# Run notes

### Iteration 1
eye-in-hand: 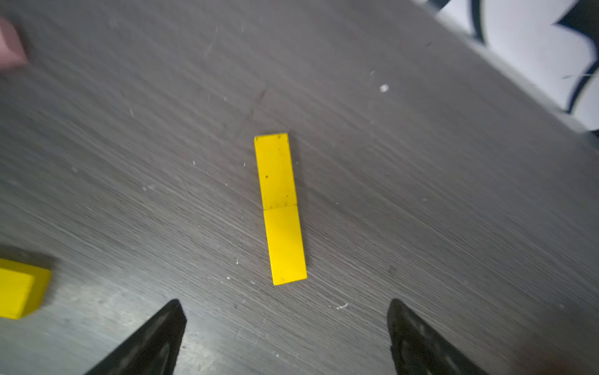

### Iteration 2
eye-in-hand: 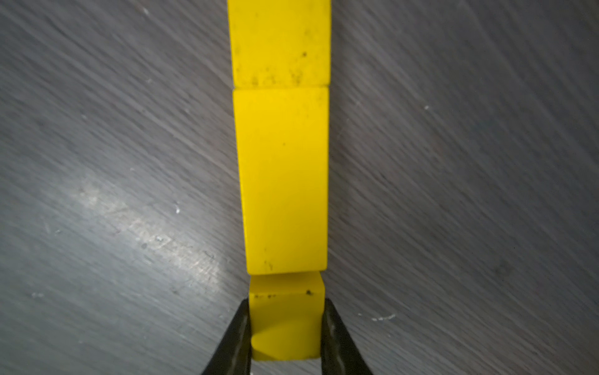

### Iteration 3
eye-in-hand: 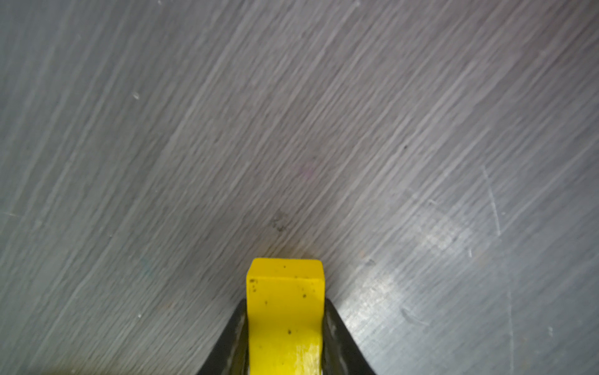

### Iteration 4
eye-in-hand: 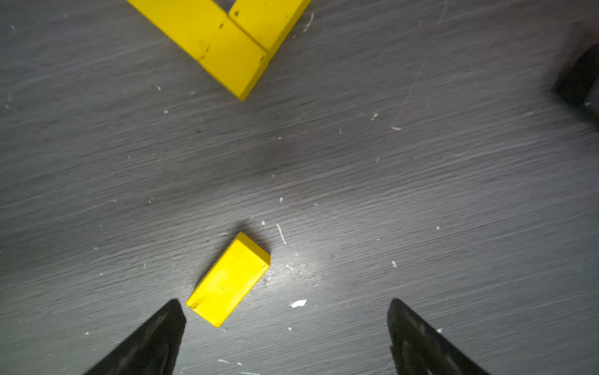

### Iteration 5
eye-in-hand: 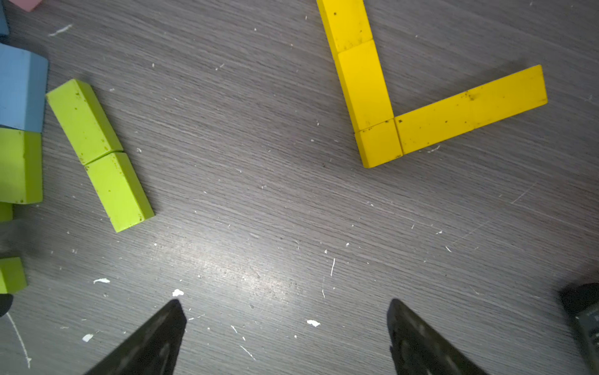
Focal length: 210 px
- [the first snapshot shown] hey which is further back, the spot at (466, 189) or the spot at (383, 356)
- the spot at (466, 189)
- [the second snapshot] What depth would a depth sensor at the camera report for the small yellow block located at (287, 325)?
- ~8.1 centimeters
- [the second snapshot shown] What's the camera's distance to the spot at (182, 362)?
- ~10.1 centimeters
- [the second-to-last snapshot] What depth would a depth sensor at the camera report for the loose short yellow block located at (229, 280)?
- ~14.6 centimeters
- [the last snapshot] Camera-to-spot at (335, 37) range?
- ~16.5 centimeters
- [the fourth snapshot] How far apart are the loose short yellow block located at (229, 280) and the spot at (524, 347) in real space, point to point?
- ~25.6 centimeters
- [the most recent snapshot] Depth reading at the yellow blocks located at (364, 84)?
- ~16.9 centimeters
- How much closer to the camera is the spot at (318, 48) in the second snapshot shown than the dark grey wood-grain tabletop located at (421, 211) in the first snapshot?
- 15.3 centimeters
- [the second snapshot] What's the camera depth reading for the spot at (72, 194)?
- ~8.2 centimeters
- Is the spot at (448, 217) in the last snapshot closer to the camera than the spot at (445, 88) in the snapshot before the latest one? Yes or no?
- no
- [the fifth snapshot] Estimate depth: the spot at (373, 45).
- ~16.5 centimeters
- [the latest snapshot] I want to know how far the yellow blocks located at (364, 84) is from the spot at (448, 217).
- ~13.6 centimeters
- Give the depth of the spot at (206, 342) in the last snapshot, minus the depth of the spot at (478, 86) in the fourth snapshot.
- 6.7 centimeters
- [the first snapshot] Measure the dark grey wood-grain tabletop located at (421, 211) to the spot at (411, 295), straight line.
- ~7.8 centimeters
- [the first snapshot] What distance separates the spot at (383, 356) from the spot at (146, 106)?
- ~30.2 centimeters
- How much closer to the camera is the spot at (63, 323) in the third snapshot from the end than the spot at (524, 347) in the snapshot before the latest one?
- 6.9 centimeters
